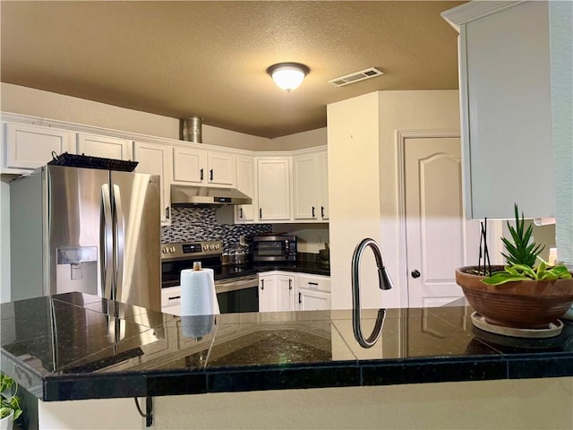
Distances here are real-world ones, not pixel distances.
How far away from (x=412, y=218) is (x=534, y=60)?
1767 mm

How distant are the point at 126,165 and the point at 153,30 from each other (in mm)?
1062

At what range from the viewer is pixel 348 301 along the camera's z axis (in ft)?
11.0

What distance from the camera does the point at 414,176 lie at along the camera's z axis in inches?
121

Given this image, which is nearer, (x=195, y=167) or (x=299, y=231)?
(x=195, y=167)

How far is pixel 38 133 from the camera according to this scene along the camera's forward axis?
2.67 metres

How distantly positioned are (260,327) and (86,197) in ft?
6.54

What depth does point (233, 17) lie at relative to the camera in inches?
75.8

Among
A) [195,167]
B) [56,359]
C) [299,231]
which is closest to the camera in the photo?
[56,359]

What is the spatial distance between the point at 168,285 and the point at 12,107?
175 centimetres

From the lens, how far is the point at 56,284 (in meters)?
2.37

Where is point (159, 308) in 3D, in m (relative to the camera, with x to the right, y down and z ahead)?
(-0.97, 0.72, 2.93)

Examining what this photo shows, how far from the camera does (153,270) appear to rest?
2793 mm

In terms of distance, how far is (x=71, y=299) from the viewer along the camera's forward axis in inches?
56.2

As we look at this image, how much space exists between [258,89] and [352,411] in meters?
2.61

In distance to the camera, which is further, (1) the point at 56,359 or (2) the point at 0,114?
(2) the point at 0,114

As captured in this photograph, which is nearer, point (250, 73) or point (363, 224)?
point (250, 73)

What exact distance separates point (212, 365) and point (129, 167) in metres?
2.40

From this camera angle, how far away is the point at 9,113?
2539 millimetres

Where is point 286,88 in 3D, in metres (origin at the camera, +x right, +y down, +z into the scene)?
(0.00, -0.88, 2.64)

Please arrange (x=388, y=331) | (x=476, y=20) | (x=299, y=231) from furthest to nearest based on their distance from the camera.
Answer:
(x=299, y=231), (x=476, y=20), (x=388, y=331)

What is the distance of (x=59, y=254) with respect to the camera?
2369mm

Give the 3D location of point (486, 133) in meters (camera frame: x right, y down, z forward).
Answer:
(0.78, -0.32, 1.50)
